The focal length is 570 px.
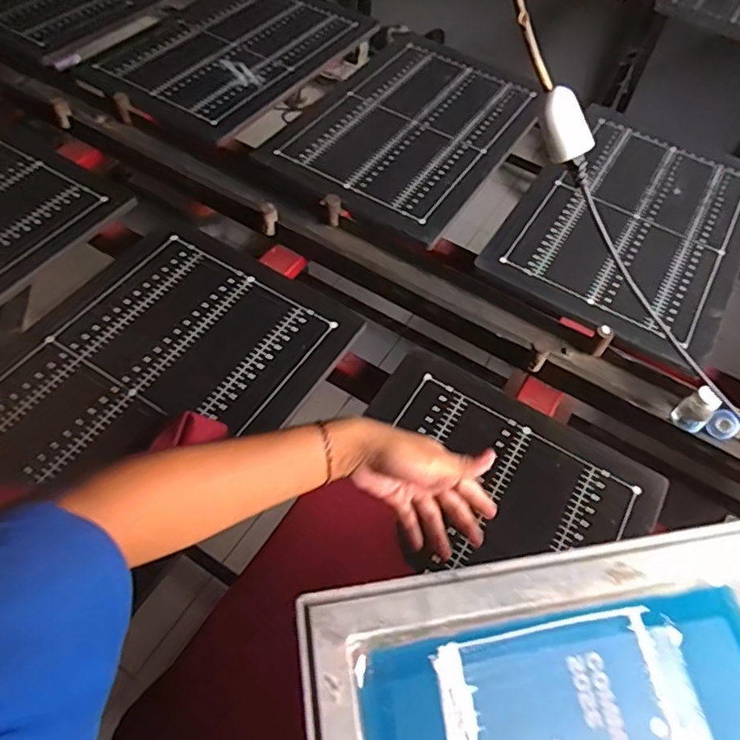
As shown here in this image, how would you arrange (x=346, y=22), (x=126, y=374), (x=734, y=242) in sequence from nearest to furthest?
(x=126, y=374) → (x=734, y=242) → (x=346, y=22)

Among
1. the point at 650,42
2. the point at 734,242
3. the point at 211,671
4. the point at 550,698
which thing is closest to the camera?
the point at 550,698

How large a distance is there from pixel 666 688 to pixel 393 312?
1630mm

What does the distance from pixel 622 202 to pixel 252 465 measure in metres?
0.958

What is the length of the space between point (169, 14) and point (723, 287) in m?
1.395

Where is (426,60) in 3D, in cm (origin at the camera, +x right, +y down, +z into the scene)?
(13.9, -75.9, 138.9)

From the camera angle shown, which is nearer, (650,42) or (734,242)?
(734,242)

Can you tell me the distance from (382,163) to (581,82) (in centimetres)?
180.2

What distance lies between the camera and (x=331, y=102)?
1.277 m

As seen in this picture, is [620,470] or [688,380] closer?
[620,470]

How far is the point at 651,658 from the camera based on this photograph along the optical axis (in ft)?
1.491

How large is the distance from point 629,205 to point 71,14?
1.483 metres

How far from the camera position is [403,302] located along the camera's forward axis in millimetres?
905

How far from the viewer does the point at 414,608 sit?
44.0 centimetres

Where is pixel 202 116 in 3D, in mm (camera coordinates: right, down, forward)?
(-352, -533, 1210)

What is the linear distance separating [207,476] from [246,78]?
1.122 metres

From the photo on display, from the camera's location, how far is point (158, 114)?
1206 mm

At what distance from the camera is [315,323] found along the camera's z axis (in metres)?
0.899

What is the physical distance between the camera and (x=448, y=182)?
3.658ft

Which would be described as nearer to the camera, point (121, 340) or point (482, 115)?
point (121, 340)

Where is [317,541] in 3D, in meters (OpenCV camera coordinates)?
(-0.068, 0.224, 0.755)

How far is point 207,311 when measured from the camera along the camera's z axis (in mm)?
911

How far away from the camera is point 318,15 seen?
1.490 metres
